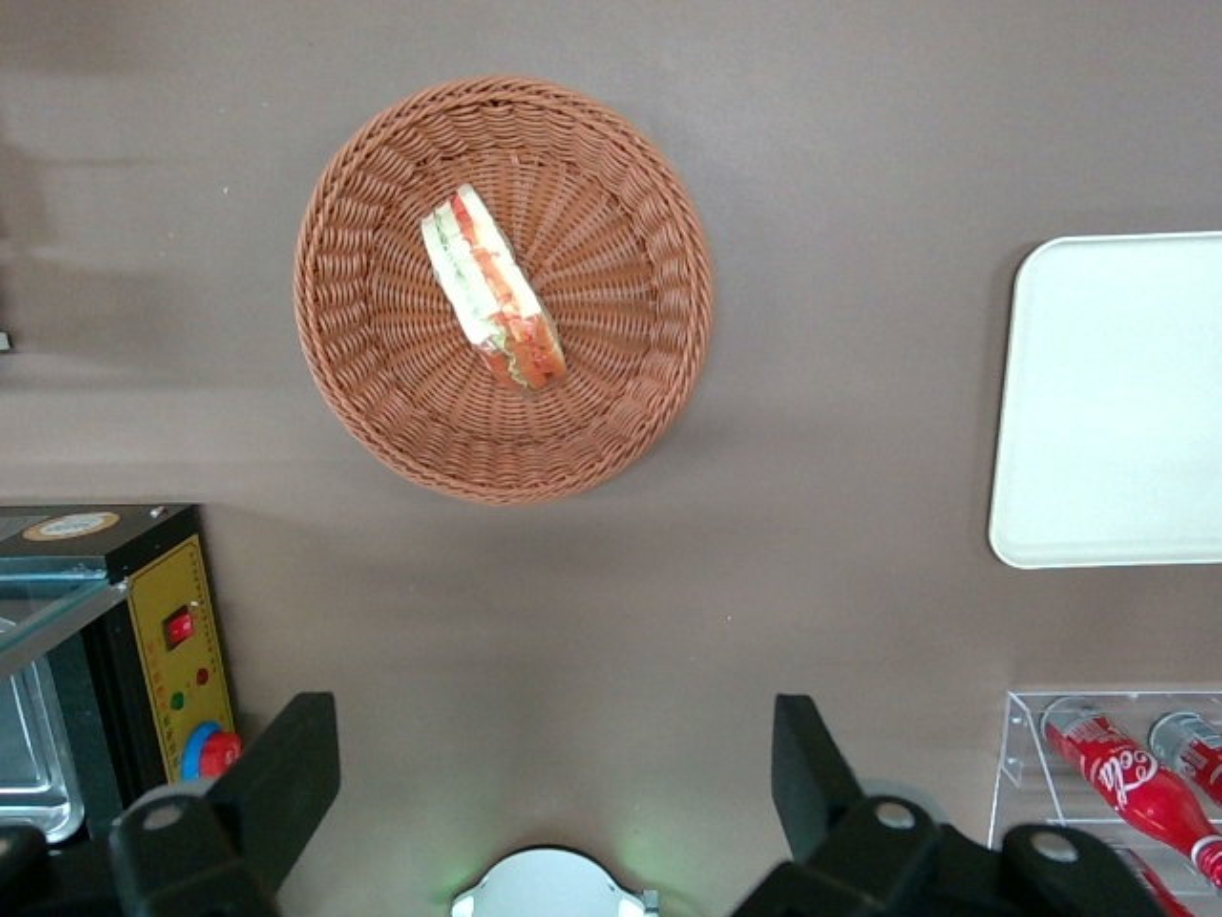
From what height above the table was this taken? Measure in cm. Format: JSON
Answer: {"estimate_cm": 58.5}
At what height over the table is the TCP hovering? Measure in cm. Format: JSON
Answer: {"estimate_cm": 44.3}
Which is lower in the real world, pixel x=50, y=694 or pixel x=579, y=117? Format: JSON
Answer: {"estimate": "pixel x=579, y=117"}
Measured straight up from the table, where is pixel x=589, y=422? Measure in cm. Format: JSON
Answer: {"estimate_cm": 1.6}
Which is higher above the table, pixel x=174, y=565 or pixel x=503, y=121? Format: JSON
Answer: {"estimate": "pixel x=174, y=565"}
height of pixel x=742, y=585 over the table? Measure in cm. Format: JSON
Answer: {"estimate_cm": 0.0}
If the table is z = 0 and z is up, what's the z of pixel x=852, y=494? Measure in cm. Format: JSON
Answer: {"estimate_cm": 0.0}
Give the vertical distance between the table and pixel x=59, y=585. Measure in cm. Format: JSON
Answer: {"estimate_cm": 12.8}
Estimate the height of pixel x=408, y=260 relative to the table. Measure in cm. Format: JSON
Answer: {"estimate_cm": 2.0}
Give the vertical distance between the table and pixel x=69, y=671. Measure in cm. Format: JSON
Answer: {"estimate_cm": 13.8}
